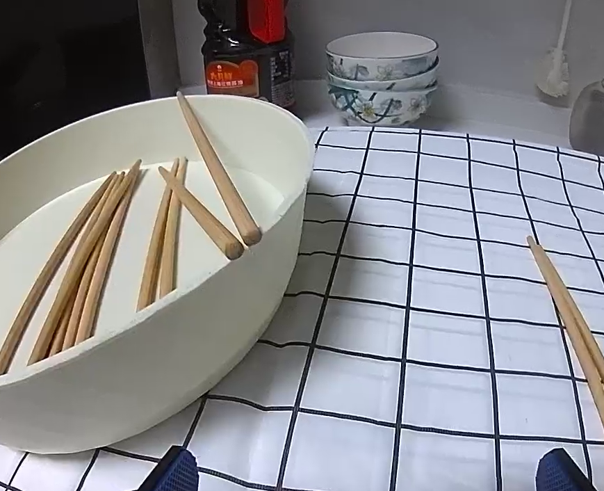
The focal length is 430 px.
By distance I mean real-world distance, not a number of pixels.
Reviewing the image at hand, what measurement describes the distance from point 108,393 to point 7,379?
0.130 ft

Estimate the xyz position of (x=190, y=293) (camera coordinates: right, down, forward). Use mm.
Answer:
(-37, 15, 138)

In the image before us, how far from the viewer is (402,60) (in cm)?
36.7

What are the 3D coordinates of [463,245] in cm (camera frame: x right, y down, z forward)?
(11.1, -0.3, 28.0)

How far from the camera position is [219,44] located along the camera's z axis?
1.327ft

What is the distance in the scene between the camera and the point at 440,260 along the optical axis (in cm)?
26.8

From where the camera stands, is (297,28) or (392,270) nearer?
(392,270)

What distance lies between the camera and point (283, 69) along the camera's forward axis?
1.404 feet

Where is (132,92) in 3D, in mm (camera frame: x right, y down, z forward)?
(-208, -192, 469)

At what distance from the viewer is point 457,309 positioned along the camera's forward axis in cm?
23.1

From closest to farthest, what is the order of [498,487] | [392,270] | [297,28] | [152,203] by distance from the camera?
[498,487], [392,270], [152,203], [297,28]

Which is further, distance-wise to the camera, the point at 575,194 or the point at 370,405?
the point at 575,194

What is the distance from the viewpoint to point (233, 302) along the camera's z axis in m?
0.163

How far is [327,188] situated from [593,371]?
24.0 cm

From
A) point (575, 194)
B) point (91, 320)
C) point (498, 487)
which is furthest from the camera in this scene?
point (575, 194)

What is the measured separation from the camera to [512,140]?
38.1 centimetres

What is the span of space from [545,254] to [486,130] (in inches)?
10.21

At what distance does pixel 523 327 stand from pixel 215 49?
38.5 centimetres

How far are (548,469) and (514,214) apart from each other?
26.4 cm

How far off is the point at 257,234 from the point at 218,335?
1.72 inches

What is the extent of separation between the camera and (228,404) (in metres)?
0.188

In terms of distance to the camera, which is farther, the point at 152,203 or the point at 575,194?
the point at 575,194

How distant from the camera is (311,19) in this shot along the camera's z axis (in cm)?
46.9
